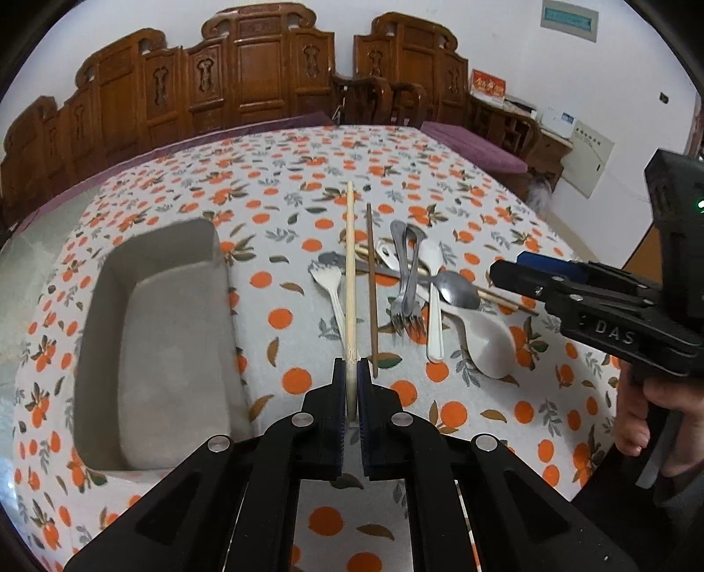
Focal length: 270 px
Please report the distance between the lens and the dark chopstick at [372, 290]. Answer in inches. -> about 9.5 inches
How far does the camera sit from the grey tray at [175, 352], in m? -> about 0.185 metres
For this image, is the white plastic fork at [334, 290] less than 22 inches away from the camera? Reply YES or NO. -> YES
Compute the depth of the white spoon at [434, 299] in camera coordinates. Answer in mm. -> about 234 millimetres
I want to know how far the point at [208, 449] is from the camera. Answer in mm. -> about 59 millimetres
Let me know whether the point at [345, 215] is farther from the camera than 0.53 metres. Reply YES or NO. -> NO
